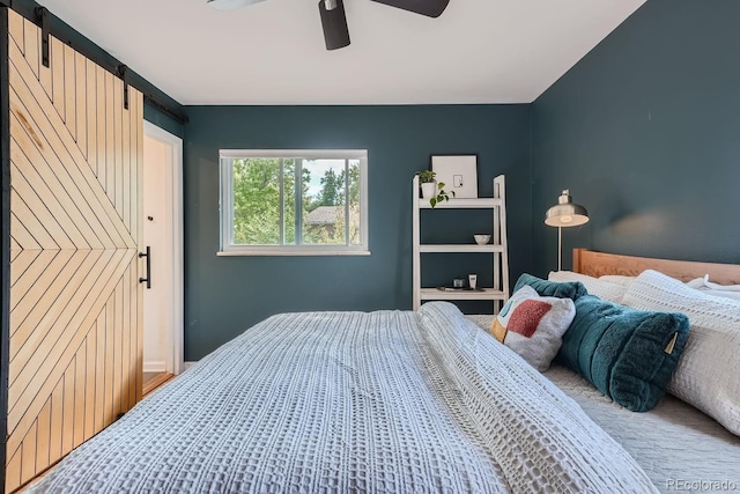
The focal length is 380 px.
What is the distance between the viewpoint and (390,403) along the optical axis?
39.8 inches

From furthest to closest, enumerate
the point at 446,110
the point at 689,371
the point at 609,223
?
the point at 446,110
the point at 609,223
the point at 689,371

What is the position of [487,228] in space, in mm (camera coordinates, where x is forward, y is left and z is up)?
(3389, -1051, 166)

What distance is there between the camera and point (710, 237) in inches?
61.6

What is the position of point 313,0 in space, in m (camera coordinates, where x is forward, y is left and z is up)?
(1.88, 0.28, 1.22)

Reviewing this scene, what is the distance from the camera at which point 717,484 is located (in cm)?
73

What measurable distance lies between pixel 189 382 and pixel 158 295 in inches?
103

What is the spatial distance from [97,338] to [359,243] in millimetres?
2011

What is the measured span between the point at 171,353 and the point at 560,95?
148 inches

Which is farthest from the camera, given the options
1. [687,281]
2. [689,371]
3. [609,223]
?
[609,223]

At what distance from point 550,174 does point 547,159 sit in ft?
0.47

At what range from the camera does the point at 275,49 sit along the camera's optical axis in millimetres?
2354

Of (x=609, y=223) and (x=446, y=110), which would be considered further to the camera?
(x=446, y=110)

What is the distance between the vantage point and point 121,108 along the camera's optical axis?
7.96 feet

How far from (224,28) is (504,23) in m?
1.55

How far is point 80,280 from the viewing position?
205cm

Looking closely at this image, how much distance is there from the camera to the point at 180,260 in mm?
3285

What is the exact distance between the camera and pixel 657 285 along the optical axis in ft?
4.42

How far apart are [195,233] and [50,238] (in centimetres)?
150

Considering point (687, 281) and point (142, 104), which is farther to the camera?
point (142, 104)

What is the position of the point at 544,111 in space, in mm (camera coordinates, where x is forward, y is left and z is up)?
(3107, -1429, 1111)

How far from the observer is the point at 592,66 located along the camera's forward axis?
2.39 metres
